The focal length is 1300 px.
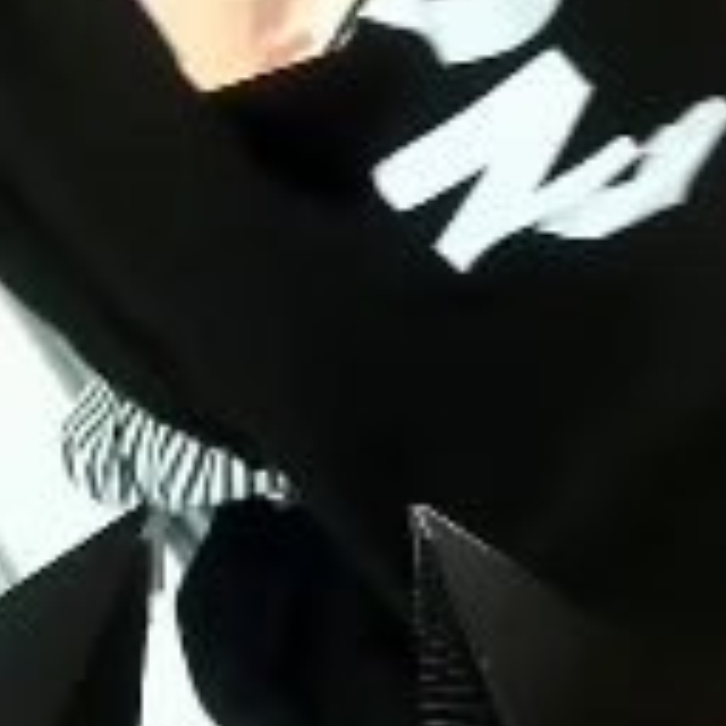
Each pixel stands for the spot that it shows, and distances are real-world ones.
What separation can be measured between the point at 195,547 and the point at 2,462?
0.442 feet

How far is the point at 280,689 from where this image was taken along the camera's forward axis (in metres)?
0.476

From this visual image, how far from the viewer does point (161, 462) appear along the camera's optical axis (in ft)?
1.739

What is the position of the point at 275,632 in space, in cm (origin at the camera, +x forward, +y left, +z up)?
(48.7, 3.3, -10.2)

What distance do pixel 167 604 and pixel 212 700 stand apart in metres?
0.065

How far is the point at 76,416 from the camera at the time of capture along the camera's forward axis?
1.842 ft

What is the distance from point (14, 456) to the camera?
24.80 inches

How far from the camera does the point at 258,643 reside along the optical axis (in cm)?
49.0

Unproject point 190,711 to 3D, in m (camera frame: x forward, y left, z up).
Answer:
(0.542, 0.073, -0.147)

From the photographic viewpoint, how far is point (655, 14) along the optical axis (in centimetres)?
34.9

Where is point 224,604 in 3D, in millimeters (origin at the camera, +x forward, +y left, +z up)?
(519, 56, -97)

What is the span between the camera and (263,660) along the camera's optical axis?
0.485 m

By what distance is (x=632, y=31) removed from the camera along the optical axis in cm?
34.5

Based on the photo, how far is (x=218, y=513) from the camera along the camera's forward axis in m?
0.551
